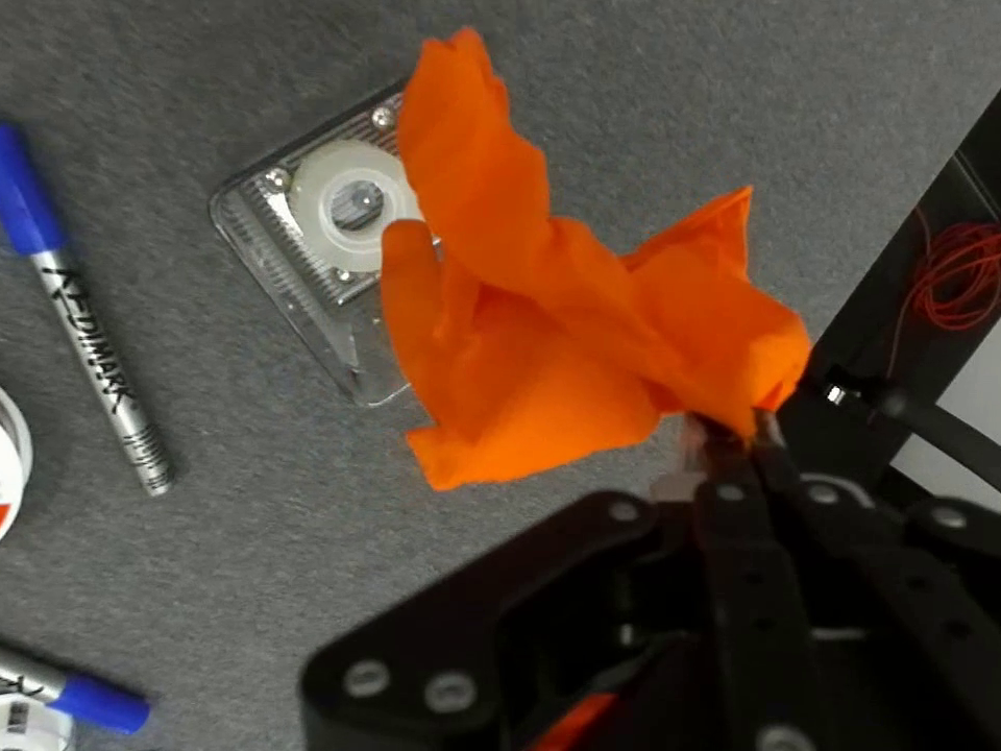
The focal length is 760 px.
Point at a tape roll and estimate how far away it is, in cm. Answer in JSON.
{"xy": [346, 163], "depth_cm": 32.1}
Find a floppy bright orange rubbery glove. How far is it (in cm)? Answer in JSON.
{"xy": [551, 379], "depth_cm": 16.2}
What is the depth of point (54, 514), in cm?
33.6
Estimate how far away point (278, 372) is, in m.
0.356
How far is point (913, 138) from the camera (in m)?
0.480
